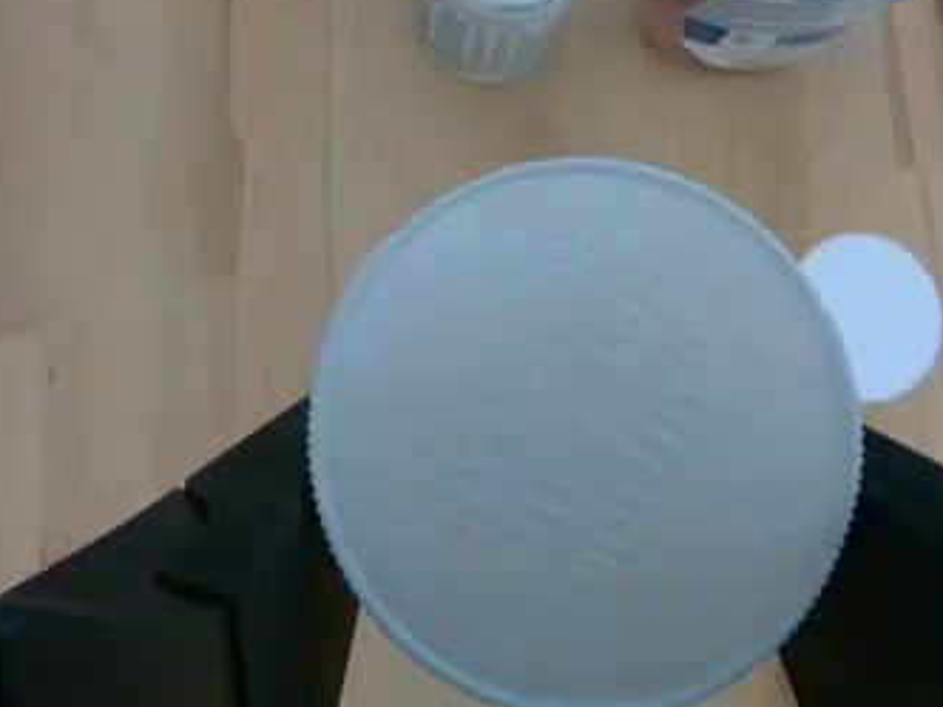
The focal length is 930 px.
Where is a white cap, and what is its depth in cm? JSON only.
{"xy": [583, 413], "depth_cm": 7.5}
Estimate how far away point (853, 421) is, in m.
0.075
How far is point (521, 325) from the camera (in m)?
0.077
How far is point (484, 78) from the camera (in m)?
0.305
